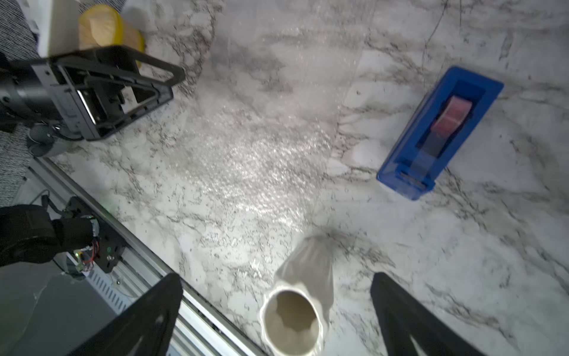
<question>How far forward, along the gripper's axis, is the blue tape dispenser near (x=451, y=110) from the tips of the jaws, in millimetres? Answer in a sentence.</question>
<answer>The forward distance from the fingertips along the gripper's axis to the blue tape dispenser near (x=451, y=110) is 177 mm.</answer>
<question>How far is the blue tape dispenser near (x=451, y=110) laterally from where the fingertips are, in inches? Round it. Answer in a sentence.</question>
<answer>Measured sideways from the fingers, the position of the blue tape dispenser near (x=451, y=110) is 8 in right.</answer>
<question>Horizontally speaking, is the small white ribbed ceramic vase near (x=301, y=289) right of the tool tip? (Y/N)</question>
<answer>Y.</answer>
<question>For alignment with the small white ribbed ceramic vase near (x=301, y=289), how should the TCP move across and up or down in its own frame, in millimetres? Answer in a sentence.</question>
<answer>The alignment correction needed for the small white ribbed ceramic vase near (x=301, y=289) in the end effector's frame is 18 mm right and 64 mm down.</answer>
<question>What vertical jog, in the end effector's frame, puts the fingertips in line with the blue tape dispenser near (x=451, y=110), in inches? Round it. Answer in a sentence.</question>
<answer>For the arm to point straight at the blue tape dispenser near (x=451, y=110), its up/down shift in the end effector's frame is 2 in up.</answer>
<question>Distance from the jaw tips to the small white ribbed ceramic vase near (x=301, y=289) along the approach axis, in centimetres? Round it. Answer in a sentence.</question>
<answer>Ignoring sideways offset, the small white ribbed ceramic vase near (x=301, y=289) is ahead of the fingertips along the gripper's pointing direction by 4 cm.</answer>
